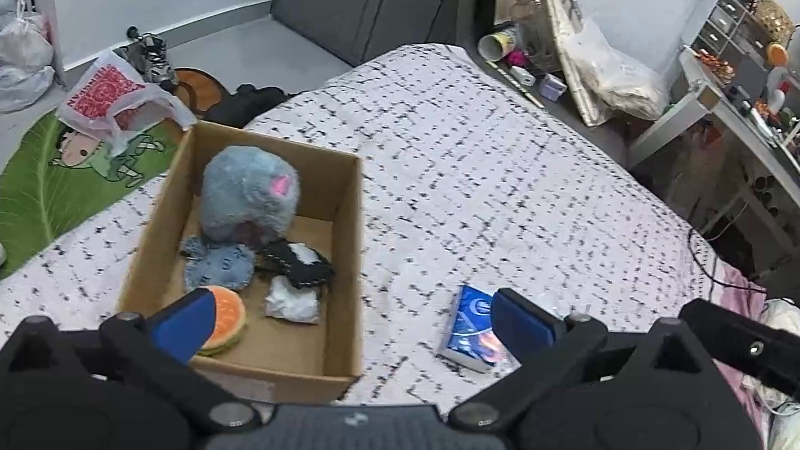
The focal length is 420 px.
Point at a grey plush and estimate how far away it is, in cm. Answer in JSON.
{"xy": [251, 190], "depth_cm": 31.2}
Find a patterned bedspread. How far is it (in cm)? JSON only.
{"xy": [482, 190], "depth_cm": 51.1}
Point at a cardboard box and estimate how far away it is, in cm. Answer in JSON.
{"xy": [279, 361], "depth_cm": 31.1}
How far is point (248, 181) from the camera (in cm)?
31.3
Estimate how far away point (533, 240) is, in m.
0.467
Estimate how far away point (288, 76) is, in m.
1.392
